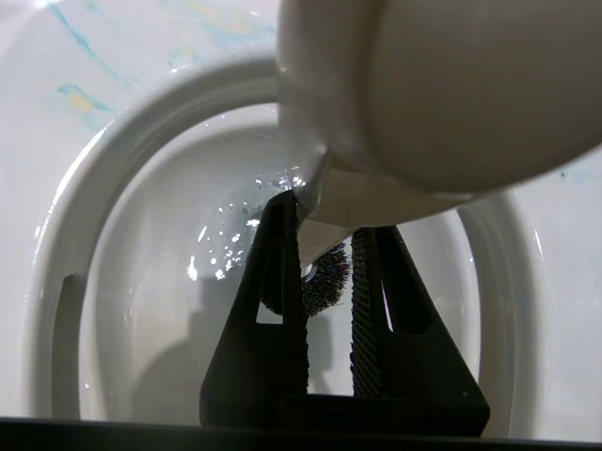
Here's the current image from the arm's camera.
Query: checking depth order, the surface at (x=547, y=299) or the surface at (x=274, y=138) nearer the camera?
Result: The surface at (x=547, y=299).
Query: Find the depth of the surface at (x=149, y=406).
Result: 298 mm.
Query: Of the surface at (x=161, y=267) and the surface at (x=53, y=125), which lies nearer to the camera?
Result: The surface at (x=53, y=125).
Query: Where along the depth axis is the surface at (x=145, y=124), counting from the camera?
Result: 234 mm.
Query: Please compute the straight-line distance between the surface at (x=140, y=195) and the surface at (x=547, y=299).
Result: 269 mm.
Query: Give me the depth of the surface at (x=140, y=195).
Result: 279 mm.
